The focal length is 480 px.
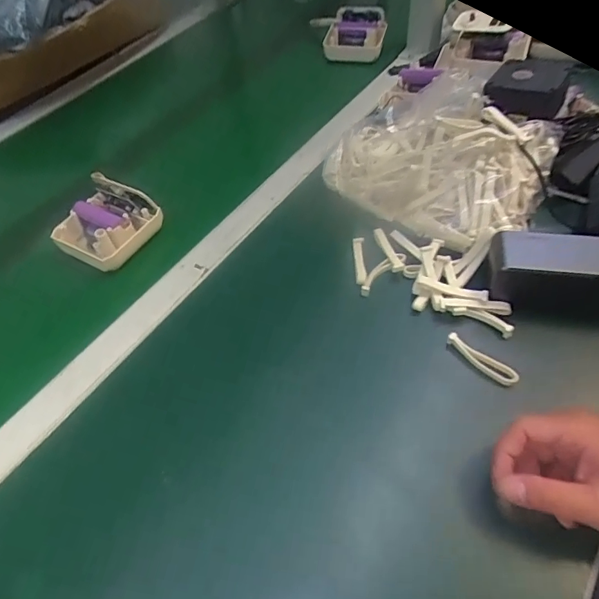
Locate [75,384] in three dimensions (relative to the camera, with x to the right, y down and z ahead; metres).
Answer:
(-0.201, 0.076, 0.433)

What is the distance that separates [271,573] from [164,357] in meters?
0.304

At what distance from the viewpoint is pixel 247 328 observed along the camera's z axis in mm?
543

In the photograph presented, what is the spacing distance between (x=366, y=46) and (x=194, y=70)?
1.205 ft

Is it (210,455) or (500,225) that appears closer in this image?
(500,225)

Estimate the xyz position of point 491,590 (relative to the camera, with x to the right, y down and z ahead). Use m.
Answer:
(0.233, 0.354, 0.587)

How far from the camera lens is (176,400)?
1.822 ft

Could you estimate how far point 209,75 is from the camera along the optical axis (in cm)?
101.0

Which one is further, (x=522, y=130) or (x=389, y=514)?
(x=389, y=514)

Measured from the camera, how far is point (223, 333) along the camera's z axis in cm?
53.7

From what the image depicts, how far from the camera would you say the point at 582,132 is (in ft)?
1.773

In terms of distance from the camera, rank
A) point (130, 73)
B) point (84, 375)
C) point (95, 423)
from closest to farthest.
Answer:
point (84, 375) < point (95, 423) < point (130, 73)

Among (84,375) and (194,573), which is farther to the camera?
(194,573)

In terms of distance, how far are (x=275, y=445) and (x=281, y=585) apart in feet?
0.562

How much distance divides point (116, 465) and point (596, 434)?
47.9cm

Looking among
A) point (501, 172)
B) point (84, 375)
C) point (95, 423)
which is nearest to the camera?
point (84, 375)

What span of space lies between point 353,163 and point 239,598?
1.750 feet

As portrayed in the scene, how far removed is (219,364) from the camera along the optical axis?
1.810ft

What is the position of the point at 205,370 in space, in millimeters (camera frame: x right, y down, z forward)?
(-108, 80, 551)

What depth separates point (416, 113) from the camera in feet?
1.895

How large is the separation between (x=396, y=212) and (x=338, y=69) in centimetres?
44.3

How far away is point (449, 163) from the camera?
1.659 ft

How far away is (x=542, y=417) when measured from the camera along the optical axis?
1.089ft
